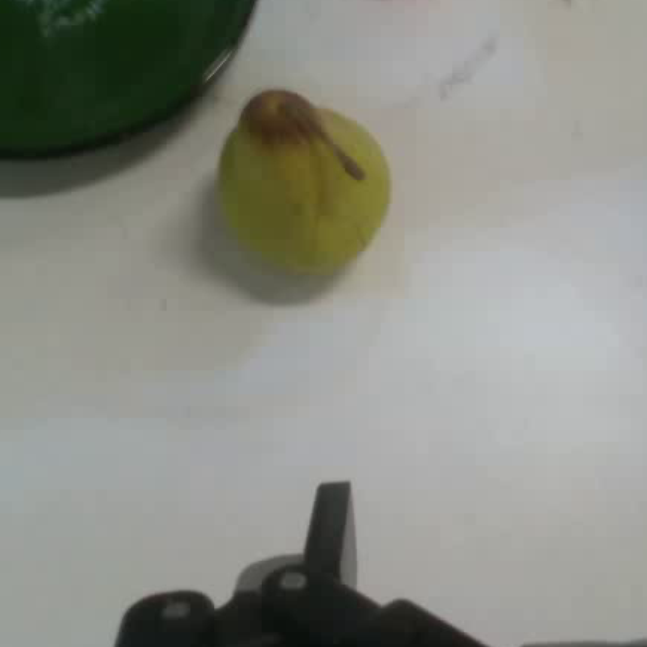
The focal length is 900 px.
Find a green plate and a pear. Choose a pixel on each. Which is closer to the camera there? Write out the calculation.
Green plate: at (39, 64), depth ~ 44.3 cm
Pear: at (302, 182), depth ~ 37.0 cm
Compare the depths: 37.0 < 44.3
Closer to the camera: pear
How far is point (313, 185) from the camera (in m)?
0.373
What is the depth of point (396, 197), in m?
0.458
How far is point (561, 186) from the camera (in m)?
0.471
